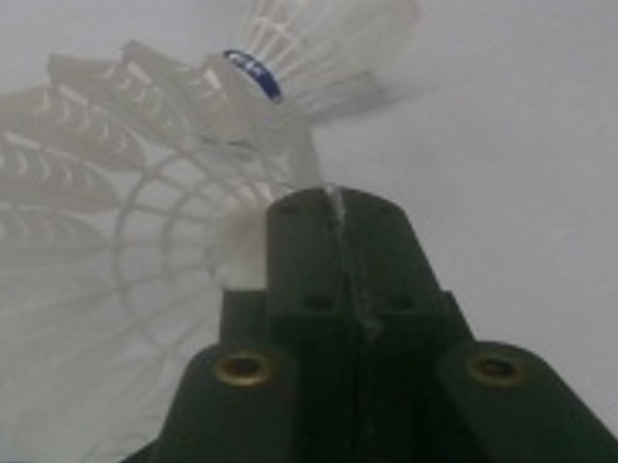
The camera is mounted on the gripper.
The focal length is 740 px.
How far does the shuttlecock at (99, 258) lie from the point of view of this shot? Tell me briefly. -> The shuttlecock at (99, 258) has a depth from the camera of 15.0 cm.
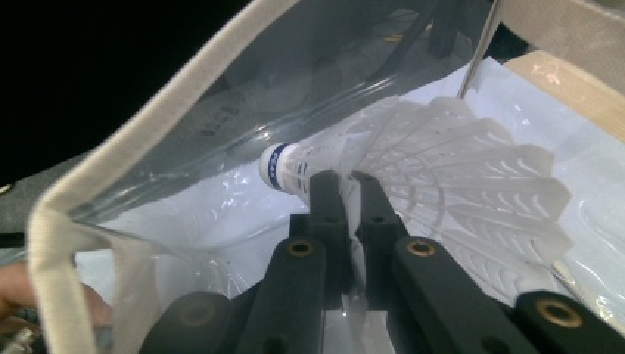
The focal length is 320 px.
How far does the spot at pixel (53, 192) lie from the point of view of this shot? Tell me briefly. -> The spot at pixel (53, 192) has a depth from the camera of 7.9 cm.
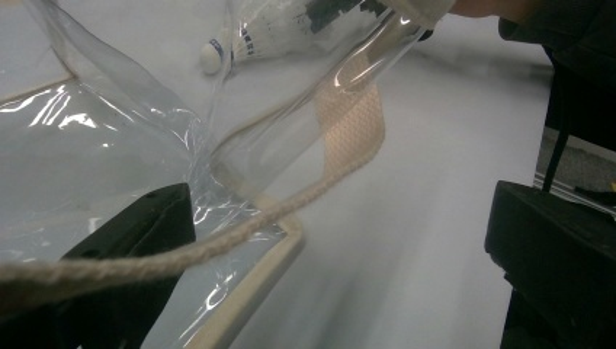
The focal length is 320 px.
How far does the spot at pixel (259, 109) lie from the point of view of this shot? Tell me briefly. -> The spot at pixel (259, 109) has a depth from the camera of 25.9 cm.
